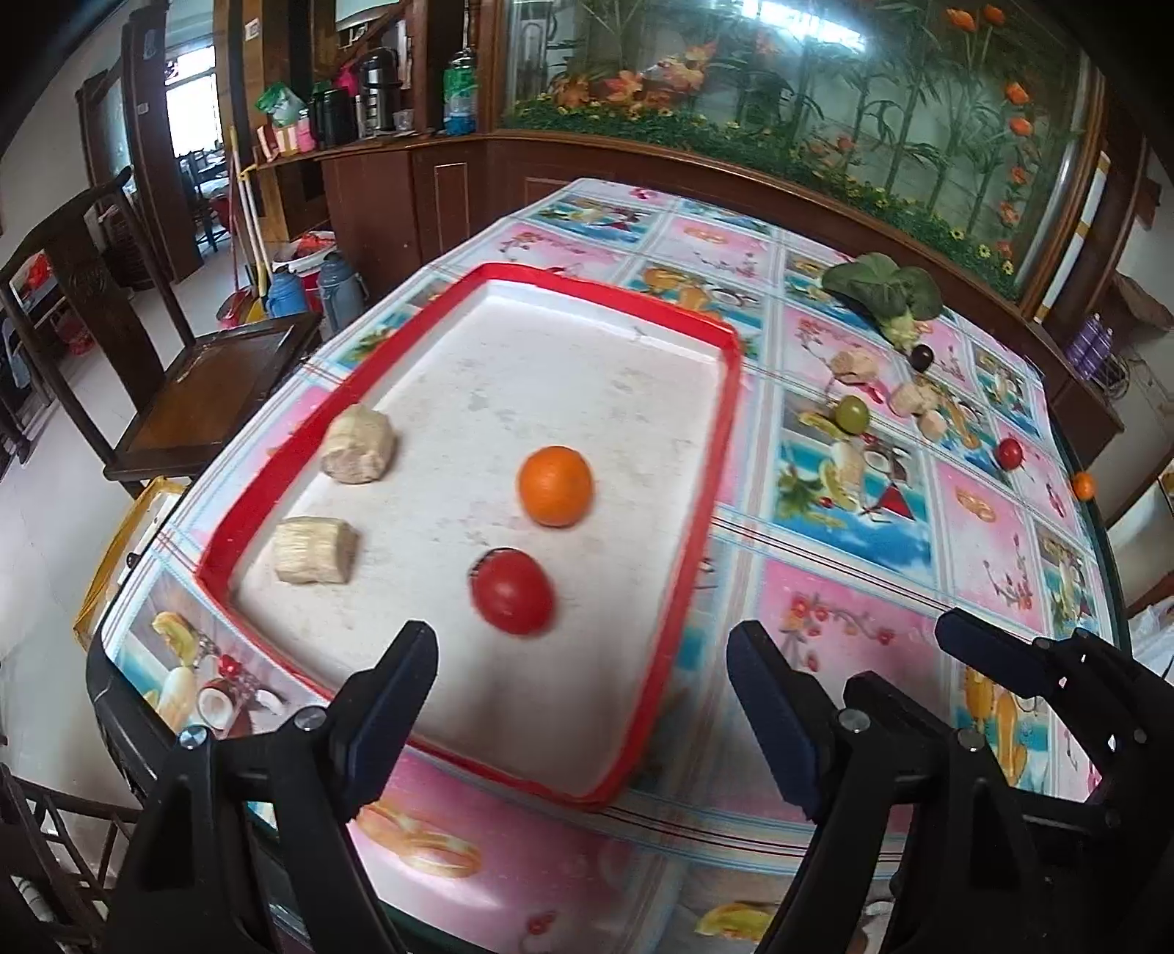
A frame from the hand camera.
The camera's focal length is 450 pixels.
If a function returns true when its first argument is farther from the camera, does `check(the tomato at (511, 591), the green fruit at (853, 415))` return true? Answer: no
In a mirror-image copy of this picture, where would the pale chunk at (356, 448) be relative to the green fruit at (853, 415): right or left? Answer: right
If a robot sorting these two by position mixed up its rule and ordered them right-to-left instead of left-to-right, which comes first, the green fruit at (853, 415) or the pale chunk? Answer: the green fruit
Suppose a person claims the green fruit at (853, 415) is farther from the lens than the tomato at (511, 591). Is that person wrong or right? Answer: right
